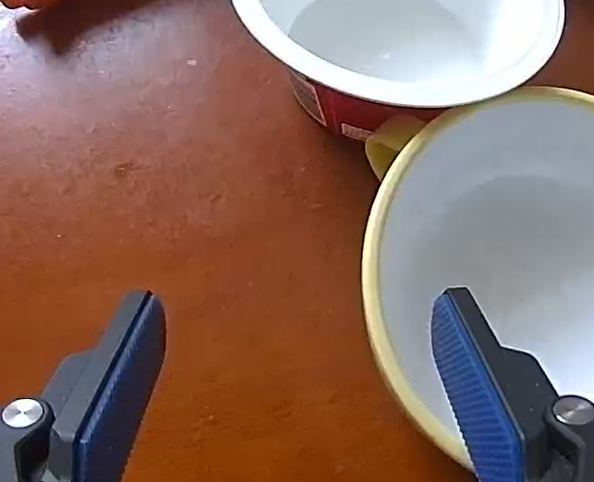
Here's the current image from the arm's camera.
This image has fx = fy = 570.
**From the camera's viewpoint, is the surface at (436, 351) closer in than the surface at (583, 67)? Format: JSON**
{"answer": true}

**From the camera's viewpoint, is the surface at (92, 437) closer in than the surface at (23, 106)? Format: JSON**
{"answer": true}

**The surface at (13, 151) is how far from the surface at (583, 67) in cm? Format: JSON**
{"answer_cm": 23.8}

**Depth of the surface at (191, 110) from the viewer in cm? Format: JSON**
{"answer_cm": 20.5}

